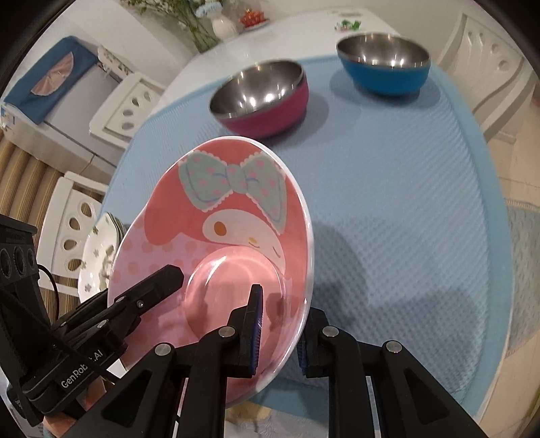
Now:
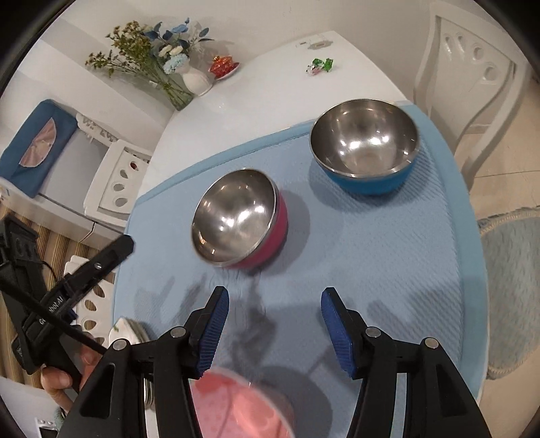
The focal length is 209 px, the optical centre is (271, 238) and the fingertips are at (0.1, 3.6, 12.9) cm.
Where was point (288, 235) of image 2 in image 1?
[307, 120]
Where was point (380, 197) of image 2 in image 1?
[396, 101]
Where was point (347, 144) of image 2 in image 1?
[369, 60]
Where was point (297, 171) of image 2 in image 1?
[319, 81]
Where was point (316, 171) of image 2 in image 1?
[337, 81]
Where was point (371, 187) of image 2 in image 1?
[388, 82]
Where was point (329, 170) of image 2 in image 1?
[352, 62]
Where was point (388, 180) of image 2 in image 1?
[404, 74]
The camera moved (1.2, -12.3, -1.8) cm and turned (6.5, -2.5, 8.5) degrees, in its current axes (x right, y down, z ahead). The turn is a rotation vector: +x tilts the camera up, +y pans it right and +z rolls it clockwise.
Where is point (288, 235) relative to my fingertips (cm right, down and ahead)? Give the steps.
Same point in image 1: (307, 120)
Lens distortion: too large to triangulate
Depth ≈ 25.8 cm
Right of the camera = (x − centre x) × depth ÷ focal length = (288 − 271) × 25.8 ÷ 209 = 2.1 cm
Down from the camera = (y − centre y) × depth ÷ focal length = (235 − 238) × 25.8 ÷ 209 = -0.4 cm
From the fingertips = (right, down, depth) − fingertips = (2.1, -0.4, 25.8) − (0.1, 3.6, 12.9) = (2.0, -4.0, 12.9) cm
Between the fingers? no
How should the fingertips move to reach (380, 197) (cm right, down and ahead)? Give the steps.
Same point in image 1: (396, 101)
Lens distortion: too large to triangulate
Depth ≈ 21.6 cm
Right of the camera ≈ 12.7 cm
Down from the camera ≈ -4.8 cm
From the fingertips = (right, down, depth) − fingertips = (12.7, -4.8, 21.6) − (0.1, 3.6, 12.9) = (12.6, -8.4, 8.7) cm
Between the fingers? no
